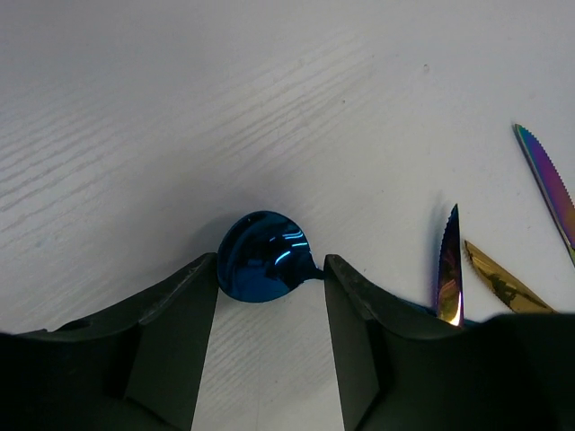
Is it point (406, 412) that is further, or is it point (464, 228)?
point (464, 228)

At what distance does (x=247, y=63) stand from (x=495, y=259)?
0.609 feet

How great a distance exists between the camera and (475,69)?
7.53 inches

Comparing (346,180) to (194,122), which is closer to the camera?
(194,122)

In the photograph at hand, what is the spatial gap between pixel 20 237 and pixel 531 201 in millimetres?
272

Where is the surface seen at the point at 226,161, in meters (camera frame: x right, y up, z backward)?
(-0.024, 0.025, -0.146)

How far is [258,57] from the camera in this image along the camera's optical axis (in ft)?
0.479

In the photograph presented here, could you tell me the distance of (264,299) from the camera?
0.140 metres

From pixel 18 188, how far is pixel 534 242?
0.280 meters

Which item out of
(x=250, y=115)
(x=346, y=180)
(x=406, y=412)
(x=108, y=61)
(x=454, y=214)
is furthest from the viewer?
(x=454, y=214)

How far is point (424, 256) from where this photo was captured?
0.194 metres

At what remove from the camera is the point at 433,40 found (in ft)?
0.585

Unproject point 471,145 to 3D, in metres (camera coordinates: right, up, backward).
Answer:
(0.106, 0.042, -0.197)

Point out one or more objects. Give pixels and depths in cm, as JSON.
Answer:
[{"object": "blue spoon", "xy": [263, 267], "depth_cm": 13.1}]

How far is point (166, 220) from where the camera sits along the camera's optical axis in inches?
5.52

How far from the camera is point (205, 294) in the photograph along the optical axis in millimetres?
127

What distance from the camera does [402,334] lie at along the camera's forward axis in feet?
0.206
